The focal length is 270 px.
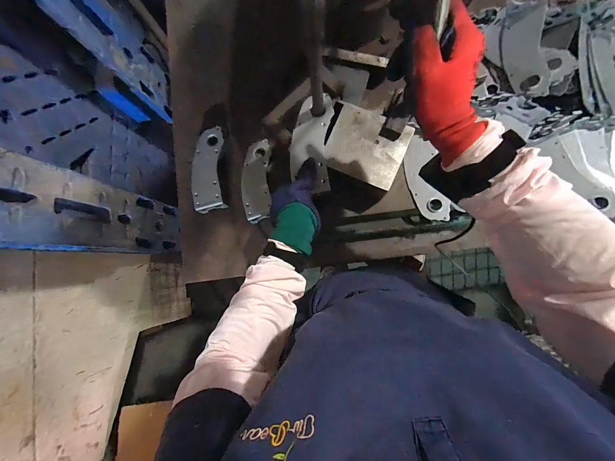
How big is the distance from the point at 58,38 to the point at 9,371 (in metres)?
0.699

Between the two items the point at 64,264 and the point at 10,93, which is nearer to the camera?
the point at 10,93

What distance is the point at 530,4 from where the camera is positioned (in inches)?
19.42

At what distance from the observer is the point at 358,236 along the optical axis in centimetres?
54.7

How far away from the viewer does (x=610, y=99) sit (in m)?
0.510

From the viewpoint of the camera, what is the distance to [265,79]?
635 millimetres

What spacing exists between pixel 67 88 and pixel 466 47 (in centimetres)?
81.5

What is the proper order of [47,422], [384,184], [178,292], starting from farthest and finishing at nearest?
1. [178,292]
2. [47,422]
3. [384,184]

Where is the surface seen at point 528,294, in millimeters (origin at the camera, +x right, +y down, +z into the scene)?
(234, 68, 287)

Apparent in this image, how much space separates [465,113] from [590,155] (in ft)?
1.622

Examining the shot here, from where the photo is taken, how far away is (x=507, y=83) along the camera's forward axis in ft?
1.717

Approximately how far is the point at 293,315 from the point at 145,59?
2.600 feet

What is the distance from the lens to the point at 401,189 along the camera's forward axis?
0.514 meters

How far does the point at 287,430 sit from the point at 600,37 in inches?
32.25

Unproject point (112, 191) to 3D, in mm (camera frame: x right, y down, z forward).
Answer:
(-433, -86, 602)

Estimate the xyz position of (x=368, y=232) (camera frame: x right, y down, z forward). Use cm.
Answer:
(12.3, 0.3, 54.5)

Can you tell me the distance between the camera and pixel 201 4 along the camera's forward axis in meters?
0.671

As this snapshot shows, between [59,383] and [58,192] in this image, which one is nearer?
[58,192]

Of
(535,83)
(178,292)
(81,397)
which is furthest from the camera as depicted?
(178,292)

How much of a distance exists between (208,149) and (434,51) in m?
0.466

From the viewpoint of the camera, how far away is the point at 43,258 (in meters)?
0.619

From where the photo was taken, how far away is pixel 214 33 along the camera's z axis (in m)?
0.659
